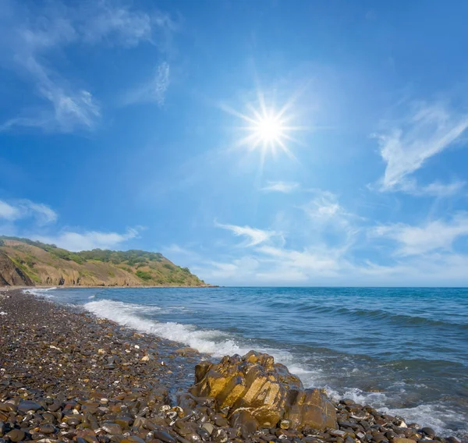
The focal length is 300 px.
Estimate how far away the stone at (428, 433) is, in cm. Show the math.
Opposite edges: (422, 428), (434, 436)
Actual size ≈ 29.8 cm
Apparent size = √((434 − 422)² + (436 − 428)²) = 14 px
Depth = focal length × actual size ÷ apparent size = 300 × 29.8 ÷ 14 = 638.6 cm
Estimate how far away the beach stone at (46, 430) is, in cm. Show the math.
Opposite edges: (38, 429), (56, 429)
Actual size ≈ 29.1 cm
Apparent size = 56 − 38 = 18 px
Depth = focal length × actual size ÷ apparent size = 300 × 29.1 ÷ 18 = 485.0 cm
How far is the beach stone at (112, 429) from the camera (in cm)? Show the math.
Opposite edges: (101, 428), (121, 429)
Actual size ≈ 34.5 cm
Apparent size = √((121 − 101)² + (429 − 428)²) = 20 px
Depth = focal length × actual size ÷ apparent size = 300 × 34.5 ÷ 20 = 517.5 cm
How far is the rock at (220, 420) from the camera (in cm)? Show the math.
Opposite edges: (211, 419), (227, 419)
Actual size ≈ 29.9 cm
Apparent size = 227 − 211 = 16 px
Depth = focal length × actual size ÷ apparent size = 300 × 29.9 ÷ 16 = 560.6 cm
